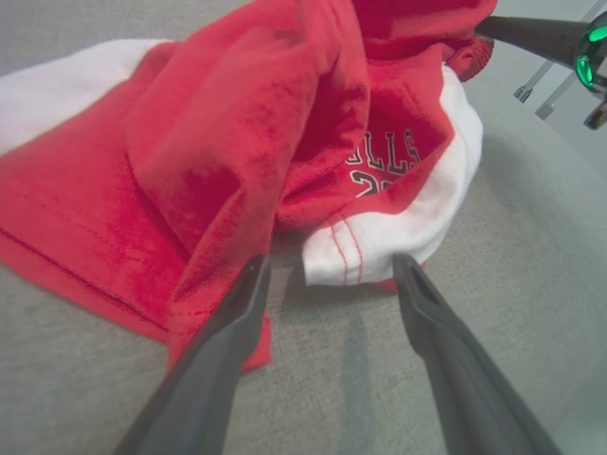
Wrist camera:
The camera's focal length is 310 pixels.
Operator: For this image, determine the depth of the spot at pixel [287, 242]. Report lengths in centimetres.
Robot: Looks like 14.2 centimetres.
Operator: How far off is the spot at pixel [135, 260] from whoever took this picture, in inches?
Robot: About 4.2 inches.
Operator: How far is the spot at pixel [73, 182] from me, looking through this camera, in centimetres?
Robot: Depth: 11.3 centimetres.
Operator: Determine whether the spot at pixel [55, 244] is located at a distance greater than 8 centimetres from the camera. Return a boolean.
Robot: true
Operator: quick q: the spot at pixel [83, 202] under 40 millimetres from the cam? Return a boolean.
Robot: false
